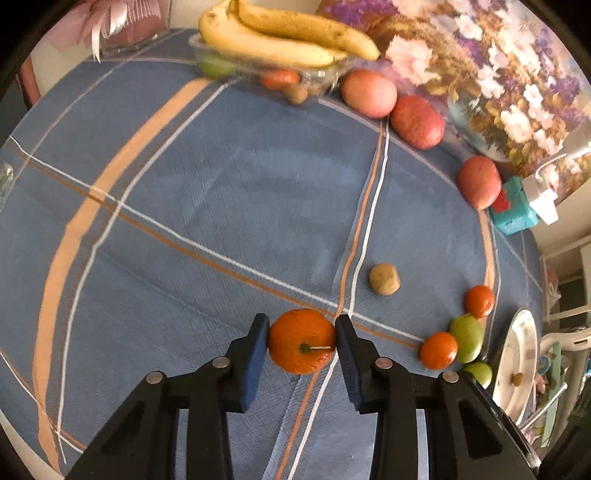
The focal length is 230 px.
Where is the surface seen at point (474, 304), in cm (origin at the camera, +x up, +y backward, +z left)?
(-5.2, -19.7, -19.9)

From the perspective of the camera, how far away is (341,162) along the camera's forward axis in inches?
8.14

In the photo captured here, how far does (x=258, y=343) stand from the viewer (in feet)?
0.296

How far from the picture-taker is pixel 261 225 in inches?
6.60

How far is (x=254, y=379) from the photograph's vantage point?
0.076m

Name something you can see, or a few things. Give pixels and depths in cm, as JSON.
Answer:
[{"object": "orange tangerine", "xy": [301, 345], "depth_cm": 10.7}]

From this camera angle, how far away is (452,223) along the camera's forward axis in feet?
0.772

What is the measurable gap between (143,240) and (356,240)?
171 millimetres

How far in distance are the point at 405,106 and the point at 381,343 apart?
0.927 feet

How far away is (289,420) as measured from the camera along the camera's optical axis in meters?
0.135

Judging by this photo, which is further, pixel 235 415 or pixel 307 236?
pixel 307 236

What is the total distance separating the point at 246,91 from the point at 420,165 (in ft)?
0.768

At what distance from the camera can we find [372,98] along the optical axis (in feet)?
0.705

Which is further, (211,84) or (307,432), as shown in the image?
(211,84)

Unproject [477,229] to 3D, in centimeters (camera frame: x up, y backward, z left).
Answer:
(4.3, -25.4, -26.2)

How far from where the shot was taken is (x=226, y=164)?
172mm

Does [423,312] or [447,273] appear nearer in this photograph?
[423,312]

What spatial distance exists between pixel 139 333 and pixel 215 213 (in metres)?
0.105
